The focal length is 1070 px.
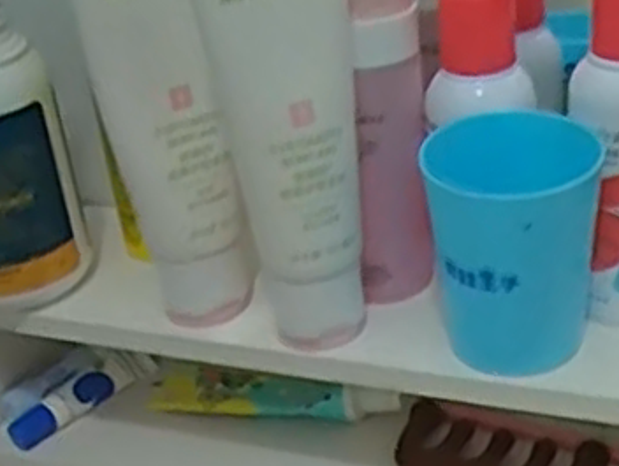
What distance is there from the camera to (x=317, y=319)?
0.413 metres

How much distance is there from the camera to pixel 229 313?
0.449 m

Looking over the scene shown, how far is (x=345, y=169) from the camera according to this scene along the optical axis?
0.391m

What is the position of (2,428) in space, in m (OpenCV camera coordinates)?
(-0.153, 0.098, 0.546)

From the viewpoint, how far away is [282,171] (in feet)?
1.266

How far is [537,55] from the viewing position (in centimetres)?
43.0

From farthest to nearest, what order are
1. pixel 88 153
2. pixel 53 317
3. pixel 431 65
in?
pixel 88 153 → pixel 53 317 → pixel 431 65

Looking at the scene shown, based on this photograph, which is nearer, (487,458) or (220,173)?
(220,173)

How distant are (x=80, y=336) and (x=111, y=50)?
0.471ft

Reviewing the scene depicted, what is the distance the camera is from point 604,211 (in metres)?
0.381

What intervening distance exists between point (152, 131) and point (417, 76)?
0.104m

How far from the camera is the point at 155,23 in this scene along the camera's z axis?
1.322ft

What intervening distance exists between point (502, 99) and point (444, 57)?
2.8cm

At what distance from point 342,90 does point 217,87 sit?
0.045m

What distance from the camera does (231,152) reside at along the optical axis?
414 mm

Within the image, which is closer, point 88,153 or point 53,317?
point 53,317

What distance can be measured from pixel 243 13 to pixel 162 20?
0.052m

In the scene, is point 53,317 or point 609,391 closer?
point 609,391

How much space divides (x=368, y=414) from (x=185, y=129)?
0.176 meters

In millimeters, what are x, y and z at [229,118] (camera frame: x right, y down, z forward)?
(-29, -42, 397)

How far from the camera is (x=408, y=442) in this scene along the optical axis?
483 millimetres

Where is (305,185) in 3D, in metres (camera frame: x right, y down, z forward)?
(-0.002, -0.017, 0.388)

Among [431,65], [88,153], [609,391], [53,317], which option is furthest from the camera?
[88,153]
